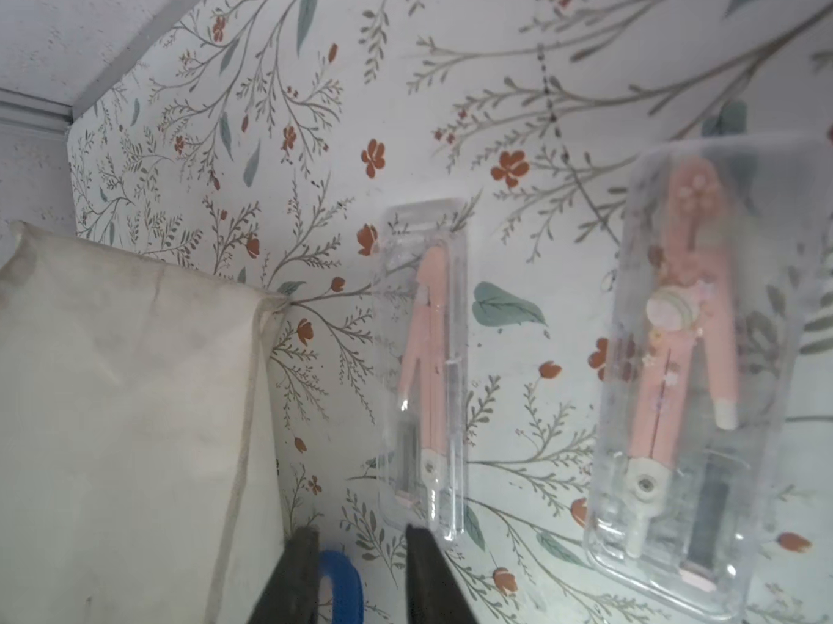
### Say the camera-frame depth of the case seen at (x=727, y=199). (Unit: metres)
Estimated at 0.129 metres.

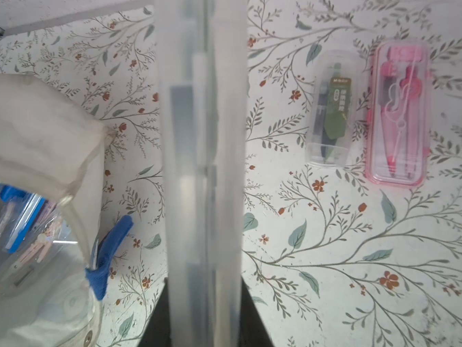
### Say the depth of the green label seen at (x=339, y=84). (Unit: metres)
Estimated at 0.274 metres.

